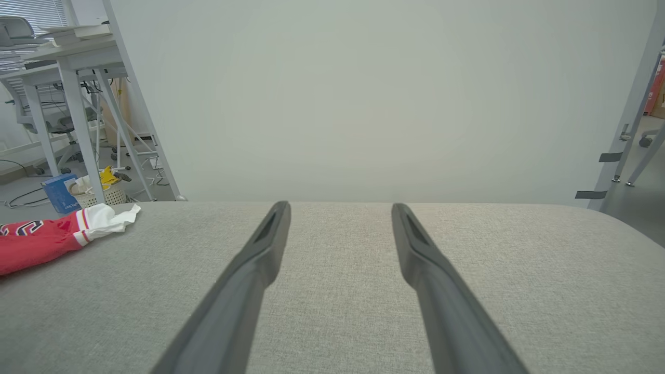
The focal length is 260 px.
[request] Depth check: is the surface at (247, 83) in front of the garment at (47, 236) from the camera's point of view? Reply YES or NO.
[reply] NO
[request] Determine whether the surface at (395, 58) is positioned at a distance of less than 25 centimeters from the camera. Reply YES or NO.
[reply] NO
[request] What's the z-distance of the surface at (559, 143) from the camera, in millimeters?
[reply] It's about 545 millimeters away.
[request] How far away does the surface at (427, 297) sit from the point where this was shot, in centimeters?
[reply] Approximately 7.1 centimeters.
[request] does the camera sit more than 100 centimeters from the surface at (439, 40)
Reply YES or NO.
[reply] NO
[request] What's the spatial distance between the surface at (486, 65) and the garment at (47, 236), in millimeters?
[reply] 826 millimeters
